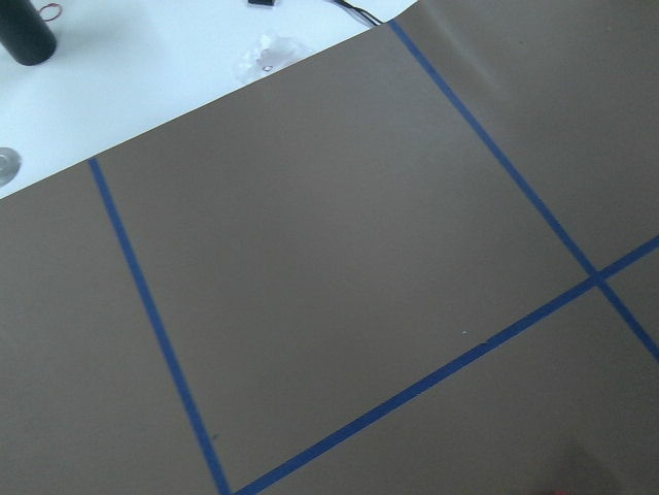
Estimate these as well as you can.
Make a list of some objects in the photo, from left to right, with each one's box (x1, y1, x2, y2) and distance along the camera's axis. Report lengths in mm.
black cylinder: [0, 0, 57, 65], 594 mm
round metal object: [0, 147, 21, 187], 576 mm
clear plastic bag: [235, 33, 314, 84], 612 mm

